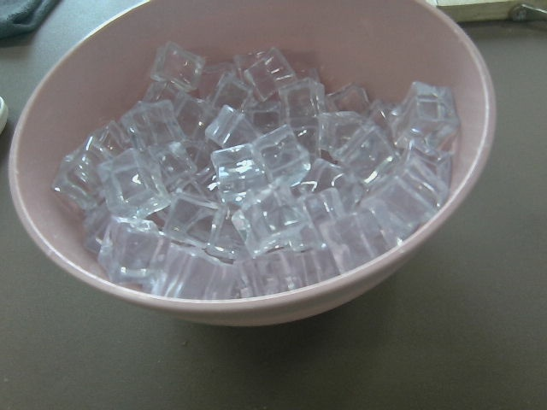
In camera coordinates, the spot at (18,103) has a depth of 34.0 cm.
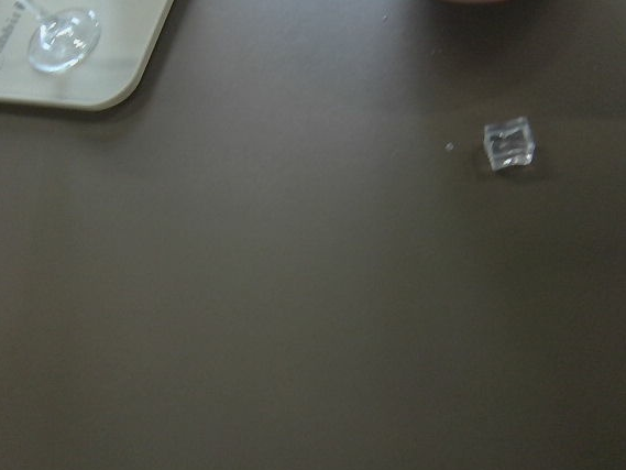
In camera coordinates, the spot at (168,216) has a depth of 35.0 cm.
